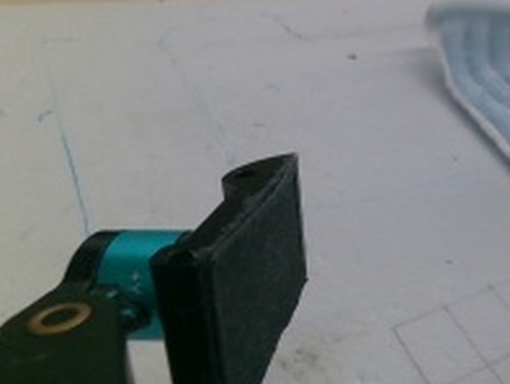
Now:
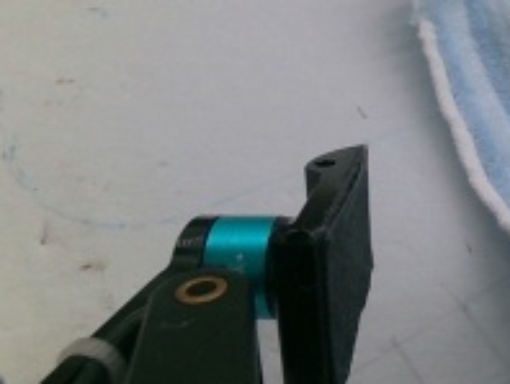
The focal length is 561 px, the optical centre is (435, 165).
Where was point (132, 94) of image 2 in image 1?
[302, 135]
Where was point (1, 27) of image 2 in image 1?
[215, 92]
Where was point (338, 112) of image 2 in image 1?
[438, 155]
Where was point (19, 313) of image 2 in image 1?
hidden
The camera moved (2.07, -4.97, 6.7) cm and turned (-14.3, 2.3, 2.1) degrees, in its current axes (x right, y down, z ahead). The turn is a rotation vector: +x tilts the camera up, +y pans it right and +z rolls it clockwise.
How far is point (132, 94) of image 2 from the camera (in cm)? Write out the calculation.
Match in image 1: (302, 135)
Lens distortion: small
Without the rotation = (302, 135) rotated by (14.3, -2.3, -2.1) degrees = (267, -6)
Shift in x = 267 - 132 = 135 px
Pixels from centre = 267 - 435 = -168 px
Depth = (focal length * move right - pixels from centre * move ahead) / shift = (561 * 2.07 - (-168) * 6.7) / 135 = (1161.27 - (-1125.6)) / 135 = 2286.87 / 135 = 16.9 cm
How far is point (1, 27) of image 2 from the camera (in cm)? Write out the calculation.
Match in image 1: (215, 92)
Lens distortion: too large to triangulate
Estimated depth: about 17.4 cm
